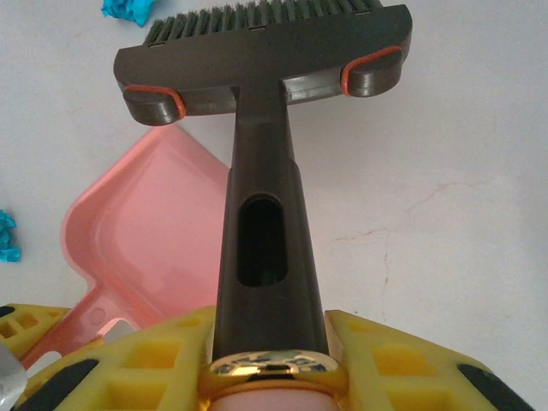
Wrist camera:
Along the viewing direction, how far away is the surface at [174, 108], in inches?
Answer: ~5.7 in
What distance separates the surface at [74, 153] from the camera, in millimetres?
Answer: ~292 mm
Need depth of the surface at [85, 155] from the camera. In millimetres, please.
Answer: ~290 mm
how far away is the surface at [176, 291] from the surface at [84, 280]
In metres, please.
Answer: ~0.083 m
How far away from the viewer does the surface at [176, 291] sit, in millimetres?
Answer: ~258 mm
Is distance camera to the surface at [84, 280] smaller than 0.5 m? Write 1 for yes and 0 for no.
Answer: 1
